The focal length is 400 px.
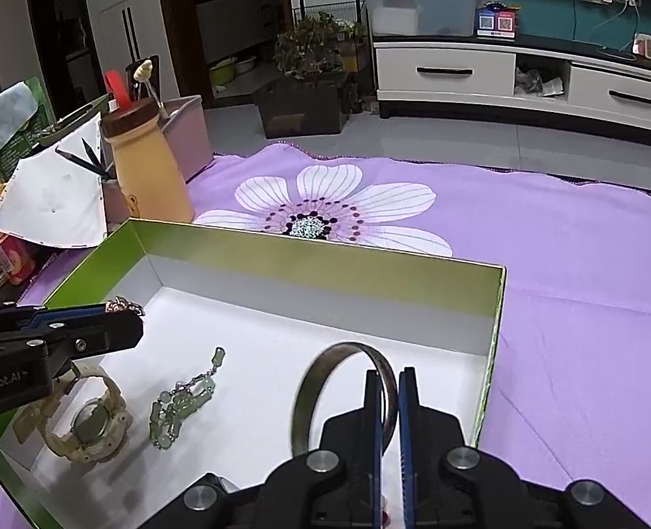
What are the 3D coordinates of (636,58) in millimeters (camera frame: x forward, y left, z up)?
(1186, -1308, 941)

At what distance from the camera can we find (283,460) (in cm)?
19.9

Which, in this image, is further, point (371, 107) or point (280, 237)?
point (371, 107)

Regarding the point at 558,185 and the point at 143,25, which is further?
the point at 143,25

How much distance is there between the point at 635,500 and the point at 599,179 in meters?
1.378

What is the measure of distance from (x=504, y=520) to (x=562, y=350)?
20.3cm

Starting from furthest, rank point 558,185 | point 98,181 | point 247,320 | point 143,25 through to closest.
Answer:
point 143,25 → point 98,181 → point 558,185 → point 247,320

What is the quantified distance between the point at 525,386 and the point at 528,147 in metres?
1.464

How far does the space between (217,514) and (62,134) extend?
0.576 metres

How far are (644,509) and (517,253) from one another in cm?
21.8

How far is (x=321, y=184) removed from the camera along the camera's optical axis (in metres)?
0.433

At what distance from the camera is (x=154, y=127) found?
0.357m

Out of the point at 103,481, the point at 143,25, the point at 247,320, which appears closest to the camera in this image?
the point at 103,481

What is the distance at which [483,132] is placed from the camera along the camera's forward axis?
1530 mm

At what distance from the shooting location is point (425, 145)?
149.6 centimetres

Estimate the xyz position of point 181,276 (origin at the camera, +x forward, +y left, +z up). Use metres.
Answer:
(0.308, 0.116, -0.009)

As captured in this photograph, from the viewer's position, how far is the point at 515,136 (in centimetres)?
147.6

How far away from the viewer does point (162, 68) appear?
7.667ft

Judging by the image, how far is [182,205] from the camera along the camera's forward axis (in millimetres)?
408

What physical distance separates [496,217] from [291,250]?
0.677 feet

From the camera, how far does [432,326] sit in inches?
8.83

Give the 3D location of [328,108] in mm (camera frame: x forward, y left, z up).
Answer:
(1656, 5, 676)

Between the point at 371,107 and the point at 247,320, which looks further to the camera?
the point at 371,107
